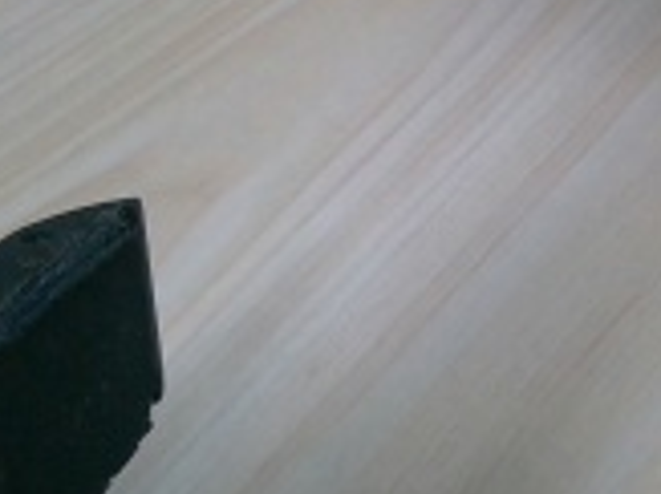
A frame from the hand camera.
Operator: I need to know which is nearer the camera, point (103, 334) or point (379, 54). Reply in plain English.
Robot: Between point (103, 334) and point (379, 54), the lens is nearest to point (103, 334).
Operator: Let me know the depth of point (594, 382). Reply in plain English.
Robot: The camera's distance to point (594, 382) comes out to 14.3 cm.
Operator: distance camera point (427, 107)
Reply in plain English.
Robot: Point (427, 107) has a depth from the camera of 17.8 cm.
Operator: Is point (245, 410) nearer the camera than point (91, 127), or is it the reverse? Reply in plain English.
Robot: Between point (245, 410) and point (91, 127), the one that comes first in depth is point (245, 410).
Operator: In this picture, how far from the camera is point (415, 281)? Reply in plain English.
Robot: In this image, the depth of point (415, 281) is roughly 15.8 cm.
